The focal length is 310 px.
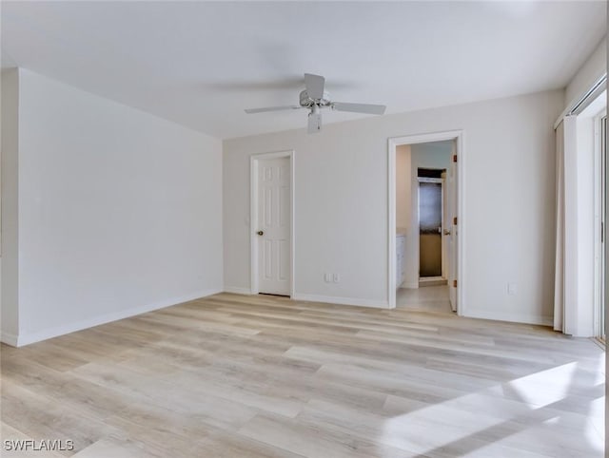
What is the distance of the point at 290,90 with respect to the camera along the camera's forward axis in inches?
126

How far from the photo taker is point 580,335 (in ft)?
9.64

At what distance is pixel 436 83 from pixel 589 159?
1.66 metres

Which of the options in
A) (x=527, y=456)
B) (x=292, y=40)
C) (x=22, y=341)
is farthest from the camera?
(x=22, y=341)

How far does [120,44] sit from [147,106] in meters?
1.39

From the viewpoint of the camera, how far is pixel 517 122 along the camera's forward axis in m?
3.39

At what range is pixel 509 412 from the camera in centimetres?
176

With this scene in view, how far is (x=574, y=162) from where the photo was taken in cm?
297

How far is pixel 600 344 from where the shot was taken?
272 centimetres

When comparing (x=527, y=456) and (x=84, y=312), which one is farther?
(x=84, y=312)

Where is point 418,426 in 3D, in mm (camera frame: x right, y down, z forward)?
(613, 1064, 1646)

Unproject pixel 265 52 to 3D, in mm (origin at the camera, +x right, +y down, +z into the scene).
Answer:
(-314, -1439, 2488)

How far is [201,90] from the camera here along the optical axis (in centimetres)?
322

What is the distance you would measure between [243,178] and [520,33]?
383 centimetres

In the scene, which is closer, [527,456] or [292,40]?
[527,456]

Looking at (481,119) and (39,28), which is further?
(481,119)

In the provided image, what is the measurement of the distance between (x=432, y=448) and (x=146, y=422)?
4.98ft

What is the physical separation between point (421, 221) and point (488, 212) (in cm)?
263

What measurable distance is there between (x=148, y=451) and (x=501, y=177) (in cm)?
396

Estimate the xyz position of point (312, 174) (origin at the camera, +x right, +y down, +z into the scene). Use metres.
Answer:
(0.12, -0.80, 4.45)

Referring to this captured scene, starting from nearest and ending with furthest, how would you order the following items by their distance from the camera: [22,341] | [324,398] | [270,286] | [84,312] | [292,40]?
[324,398] → [292,40] → [22,341] → [84,312] → [270,286]

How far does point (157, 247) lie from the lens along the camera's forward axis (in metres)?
4.09

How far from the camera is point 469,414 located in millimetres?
1742
